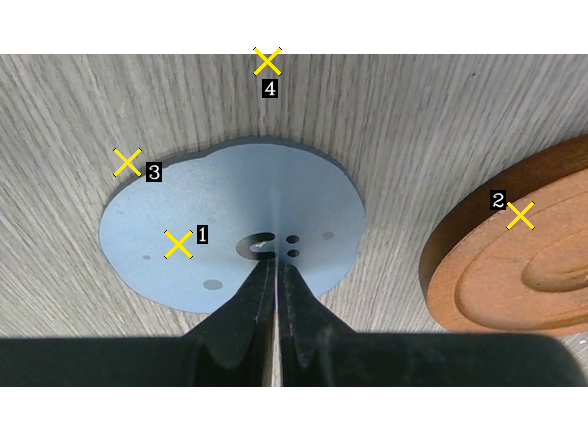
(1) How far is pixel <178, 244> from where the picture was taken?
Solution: 135 mm.
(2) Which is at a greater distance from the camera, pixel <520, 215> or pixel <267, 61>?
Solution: Pixel <520, 215>.
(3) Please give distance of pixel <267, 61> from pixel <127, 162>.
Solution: 47 mm.
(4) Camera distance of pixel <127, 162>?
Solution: 112 mm.
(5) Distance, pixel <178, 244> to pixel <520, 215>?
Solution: 103 mm.
